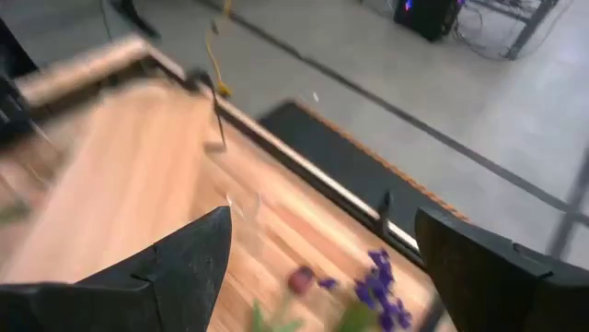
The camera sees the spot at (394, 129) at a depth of 190 cm.
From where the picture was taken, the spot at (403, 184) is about 161 cm away.
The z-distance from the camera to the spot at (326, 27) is 254 cm.
